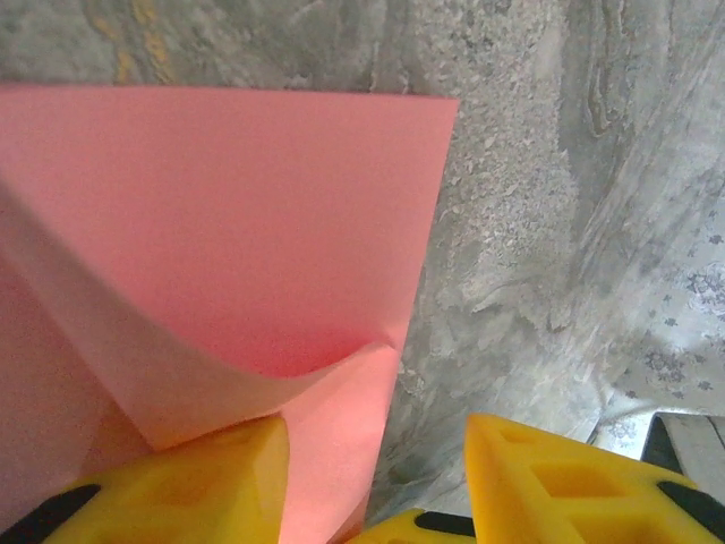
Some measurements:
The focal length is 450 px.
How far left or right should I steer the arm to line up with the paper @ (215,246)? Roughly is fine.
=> 2 cm left, more or less.
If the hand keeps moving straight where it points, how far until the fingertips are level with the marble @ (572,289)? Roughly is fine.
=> Around 12 cm forward.
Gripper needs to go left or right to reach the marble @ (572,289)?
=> Right for the marble @ (572,289).
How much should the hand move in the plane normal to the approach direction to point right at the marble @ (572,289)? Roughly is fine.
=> It's 10 cm right and 3 cm down.
